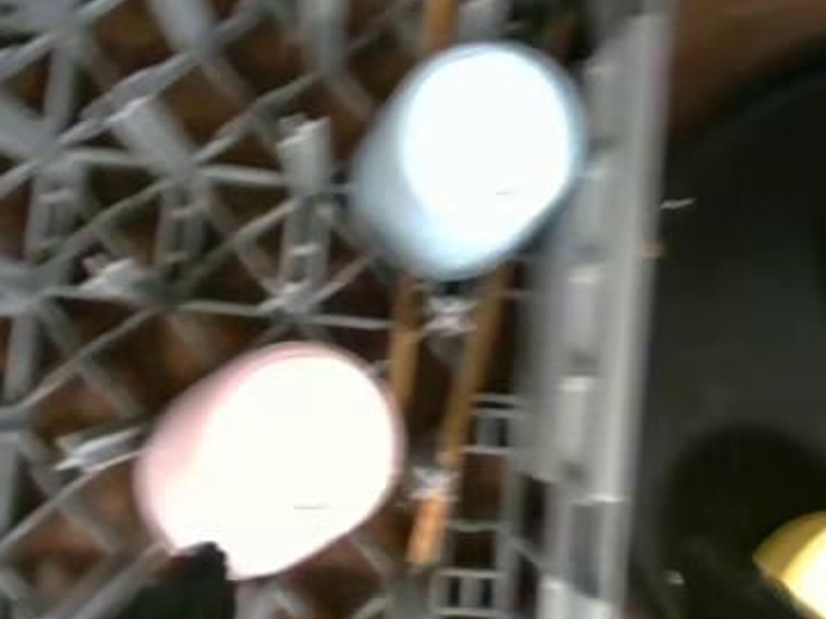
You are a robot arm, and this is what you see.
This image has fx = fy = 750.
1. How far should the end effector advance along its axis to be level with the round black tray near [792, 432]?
About 22.0 centimetres.
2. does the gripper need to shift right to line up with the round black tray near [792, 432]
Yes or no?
Yes.
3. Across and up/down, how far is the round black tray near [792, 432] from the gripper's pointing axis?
Right: 15.7 centimetres / down: 13.1 centimetres.
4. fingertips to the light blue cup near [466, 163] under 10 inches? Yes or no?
Yes.
